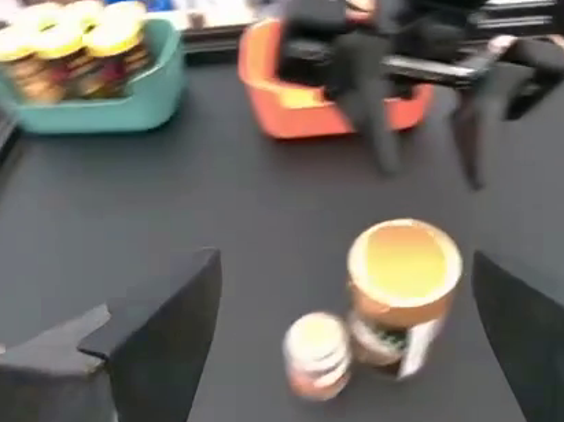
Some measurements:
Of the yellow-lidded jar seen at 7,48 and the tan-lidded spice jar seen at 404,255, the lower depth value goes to the tan-lidded spice jar.
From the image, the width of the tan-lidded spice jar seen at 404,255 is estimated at 6.0cm.
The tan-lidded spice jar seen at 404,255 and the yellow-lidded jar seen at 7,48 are 46.6cm apart.
